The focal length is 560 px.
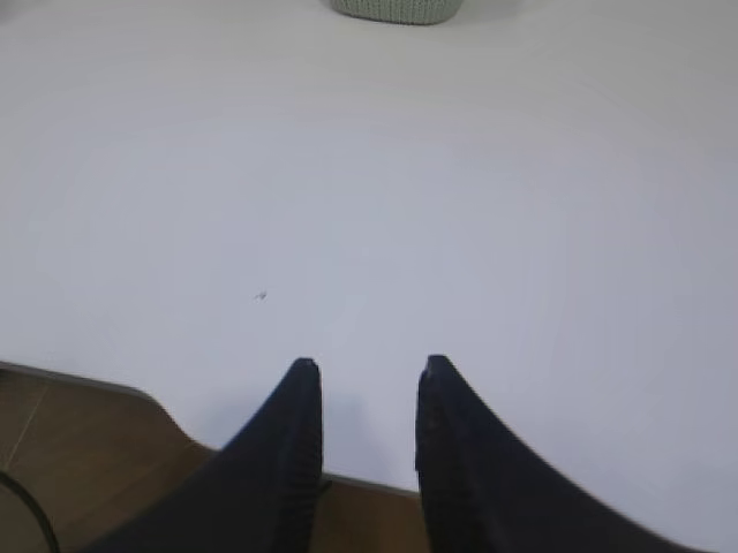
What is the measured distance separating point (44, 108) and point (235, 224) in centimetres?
19.8

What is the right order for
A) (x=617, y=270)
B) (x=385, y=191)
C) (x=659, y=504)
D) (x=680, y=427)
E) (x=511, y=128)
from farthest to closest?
(x=511, y=128) → (x=385, y=191) → (x=617, y=270) → (x=680, y=427) → (x=659, y=504)

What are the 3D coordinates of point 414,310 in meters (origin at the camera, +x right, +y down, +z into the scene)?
(0.027, 0.035, 0.358)

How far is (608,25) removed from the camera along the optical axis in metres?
0.51

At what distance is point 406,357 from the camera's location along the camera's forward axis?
0.34m

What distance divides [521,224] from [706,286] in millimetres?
122

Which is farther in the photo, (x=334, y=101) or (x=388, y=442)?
(x=334, y=101)

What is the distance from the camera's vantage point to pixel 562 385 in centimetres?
33.4

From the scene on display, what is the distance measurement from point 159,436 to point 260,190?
17.7 centimetres

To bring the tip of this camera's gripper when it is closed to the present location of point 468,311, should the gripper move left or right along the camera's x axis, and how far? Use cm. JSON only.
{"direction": "right", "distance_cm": 6.3}

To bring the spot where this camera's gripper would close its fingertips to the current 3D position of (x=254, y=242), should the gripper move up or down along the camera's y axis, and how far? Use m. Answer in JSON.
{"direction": "up", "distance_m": 0.034}

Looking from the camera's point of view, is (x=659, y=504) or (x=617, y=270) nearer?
(x=659, y=504)

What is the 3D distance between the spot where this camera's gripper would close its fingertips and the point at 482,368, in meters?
0.23

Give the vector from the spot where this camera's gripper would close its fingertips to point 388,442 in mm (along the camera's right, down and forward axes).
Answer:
(10, 79, 193)

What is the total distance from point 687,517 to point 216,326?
282 mm

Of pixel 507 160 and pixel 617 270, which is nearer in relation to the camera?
pixel 617 270

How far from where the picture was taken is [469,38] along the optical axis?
503 millimetres

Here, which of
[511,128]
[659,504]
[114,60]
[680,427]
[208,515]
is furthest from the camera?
[114,60]

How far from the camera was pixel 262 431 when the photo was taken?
0.286 ft

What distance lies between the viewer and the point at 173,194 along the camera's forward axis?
0.41m

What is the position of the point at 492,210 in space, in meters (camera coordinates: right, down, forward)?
(0.086, -0.032, 0.401)

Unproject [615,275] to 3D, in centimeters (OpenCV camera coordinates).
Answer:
(16.0, 1.4, 37.3)

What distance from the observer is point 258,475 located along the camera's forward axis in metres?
0.07

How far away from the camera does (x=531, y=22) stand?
51.5 cm

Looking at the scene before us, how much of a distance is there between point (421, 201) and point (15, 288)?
27.3 centimetres

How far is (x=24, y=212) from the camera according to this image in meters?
0.40

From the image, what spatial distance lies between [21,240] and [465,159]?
0.32 m
